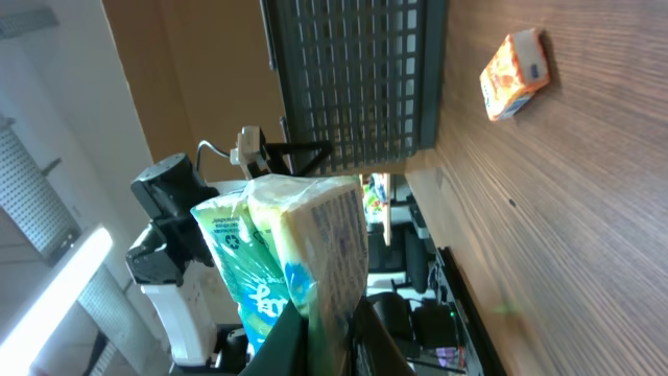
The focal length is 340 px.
**Question:** Depth of point (486, 20) from the viewer in cm?
**Answer:** 38.5

**Question:** In terms of distance from the camera, does point (215, 74) exceed point (407, 232)? Yes or no?
**Answer:** no

**Question:** Tell me how far into the scene point (454, 279) sits, measured from the camera. [cm]
**Answer:** 56.0

**Question:** Tell me the distance from the viewpoint to point (69, 130). [cm]
**Answer:** 215.6

**Question:** Which is the closer of the two, point (234, 341) or point (621, 259)?
**Answer:** point (621, 259)

